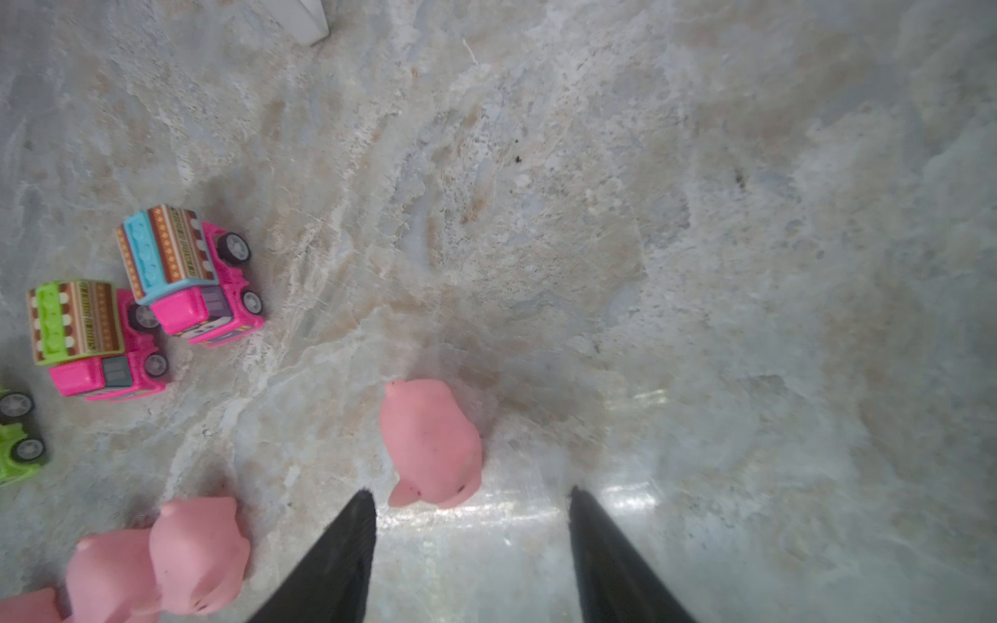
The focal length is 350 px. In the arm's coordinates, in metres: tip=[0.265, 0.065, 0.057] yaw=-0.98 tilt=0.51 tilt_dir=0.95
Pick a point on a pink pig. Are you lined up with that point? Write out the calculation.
Pink pig: pixel (109, 569)
Spot straight below the gripper: (490, 445)
Error right in the image ~ -0.164 m
Error up in the image ~ -0.055 m
Image right, in the arm's axes = (cos(yaw), sin(yaw)) = (cos(-0.98), sin(-0.98)) = (0.557, -0.830)
Image up, in the arm's axes = (-sin(yaw), cos(yaw)) = (0.830, 0.557)
Move = error right * image right + error up * image up = -0.164 * (0.557, -0.830) + (-0.055) * (0.830, 0.557) = (-0.137, 0.105) m
Target = tip + move = (0.265, 0.065) + (-0.137, 0.105) = (0.128, 0.170) m
Length of the move = sqrt((-0.137)**2 + 0.105**2) = 0.173 m
Lined up (within 0.02 m)? 0.173 >= 0.02, so no
